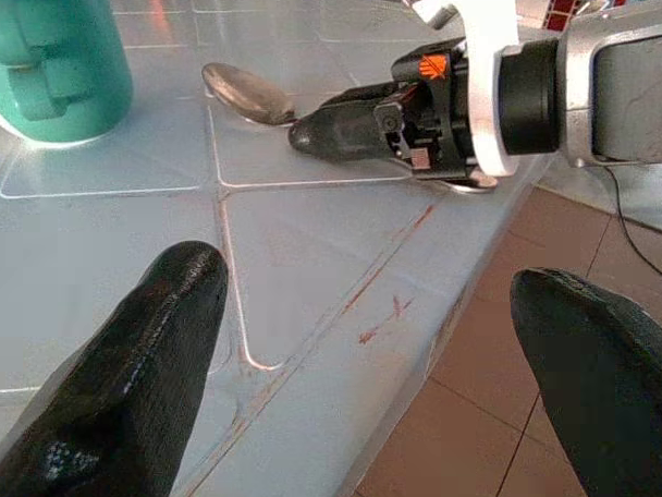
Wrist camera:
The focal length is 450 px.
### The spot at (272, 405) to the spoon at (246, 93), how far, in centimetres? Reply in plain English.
The spoon at (246, 93) lies at a distance from the spot at (272, 405) of about 19.5 cm.

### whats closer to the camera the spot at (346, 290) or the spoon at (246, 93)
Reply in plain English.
Comparing the spot at (346, 290) with the spoon at (246, 93), the nearer to the camera is the spot at (346, 290).

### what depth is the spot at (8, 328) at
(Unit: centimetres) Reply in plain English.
In camera coordinates, the spot at (8, 328) has a depth of 16.1 cm.

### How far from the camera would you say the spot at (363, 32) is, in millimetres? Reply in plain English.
The spot at (363, 32) sits 408 mm from the camera.

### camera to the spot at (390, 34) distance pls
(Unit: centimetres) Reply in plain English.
The range from the camera to the spot at (390, 34) is 40.3 cm.

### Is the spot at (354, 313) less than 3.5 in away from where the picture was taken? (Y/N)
N

